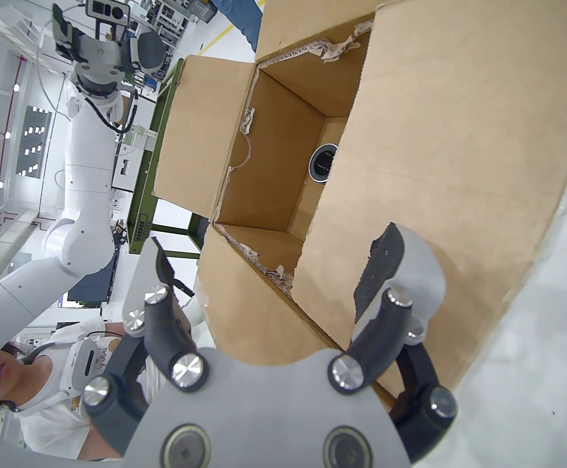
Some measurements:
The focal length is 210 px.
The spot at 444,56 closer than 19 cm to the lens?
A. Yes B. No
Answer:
A.
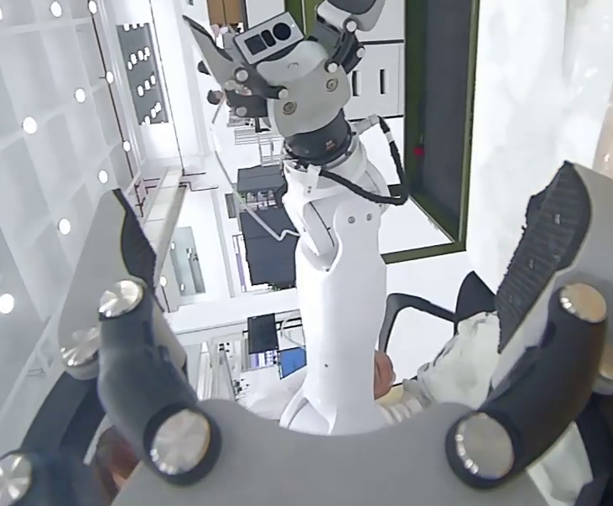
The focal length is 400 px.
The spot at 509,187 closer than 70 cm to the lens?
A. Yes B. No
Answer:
A.
